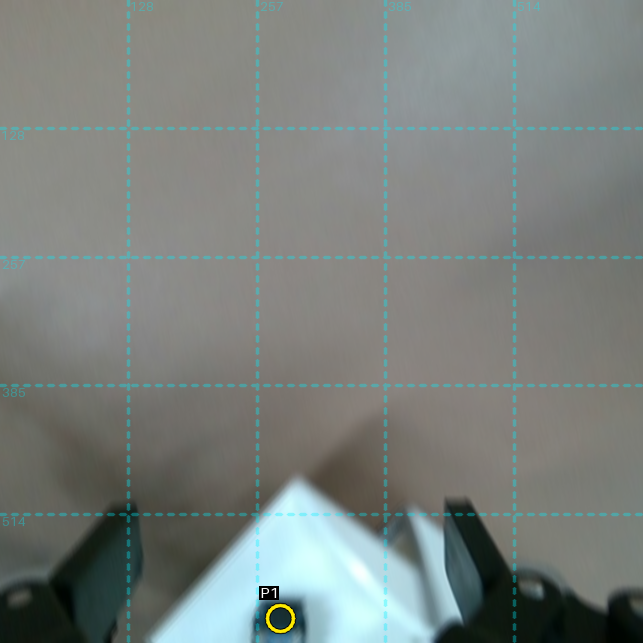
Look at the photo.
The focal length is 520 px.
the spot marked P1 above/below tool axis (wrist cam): Down by 17.8 centimetres.
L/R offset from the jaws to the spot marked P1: Left by 2.1 centimetres.
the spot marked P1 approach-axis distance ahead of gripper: 19.2 centimetres.
